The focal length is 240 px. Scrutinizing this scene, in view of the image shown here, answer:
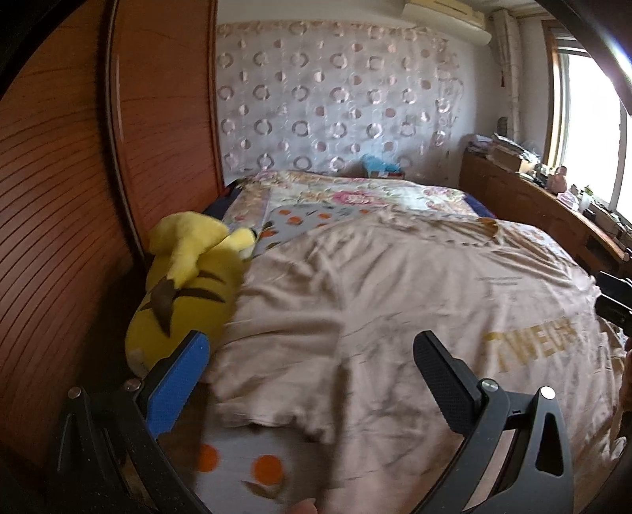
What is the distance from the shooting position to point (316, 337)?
0.199 m

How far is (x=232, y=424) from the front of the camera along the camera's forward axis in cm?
13.4

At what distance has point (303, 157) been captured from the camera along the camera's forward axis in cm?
194.1

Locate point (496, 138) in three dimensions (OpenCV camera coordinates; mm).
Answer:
(1486, -1022, 1318)

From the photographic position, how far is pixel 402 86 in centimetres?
152.7

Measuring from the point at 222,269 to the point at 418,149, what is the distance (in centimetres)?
208.8

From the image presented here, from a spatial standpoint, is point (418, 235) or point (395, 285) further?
point (418, 235)

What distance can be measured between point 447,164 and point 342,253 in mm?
2254

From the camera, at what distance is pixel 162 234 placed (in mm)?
436

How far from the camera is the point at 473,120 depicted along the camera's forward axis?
163.3 cm

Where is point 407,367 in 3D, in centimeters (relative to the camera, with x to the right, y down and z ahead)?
(7.7, 8.0, 17.1)

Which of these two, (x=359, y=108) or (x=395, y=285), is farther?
(x=359, y=108)

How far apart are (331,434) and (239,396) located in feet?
0.224

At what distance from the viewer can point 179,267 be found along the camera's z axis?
36.0cm

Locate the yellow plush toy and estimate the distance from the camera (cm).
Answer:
[186, 285], 36.1 cm

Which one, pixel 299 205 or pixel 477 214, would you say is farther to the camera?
pixel 477 214

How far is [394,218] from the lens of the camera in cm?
37.8

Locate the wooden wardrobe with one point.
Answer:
[59,198]

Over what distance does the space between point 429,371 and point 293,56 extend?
217.0 cm
